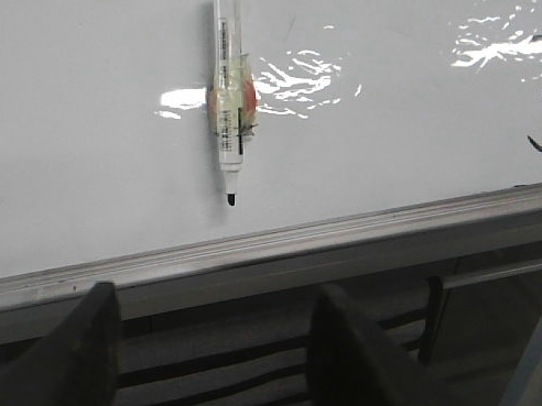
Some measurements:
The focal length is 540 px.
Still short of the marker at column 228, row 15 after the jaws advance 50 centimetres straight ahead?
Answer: no
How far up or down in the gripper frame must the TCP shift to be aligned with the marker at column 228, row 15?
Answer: 4.4 centimetres up
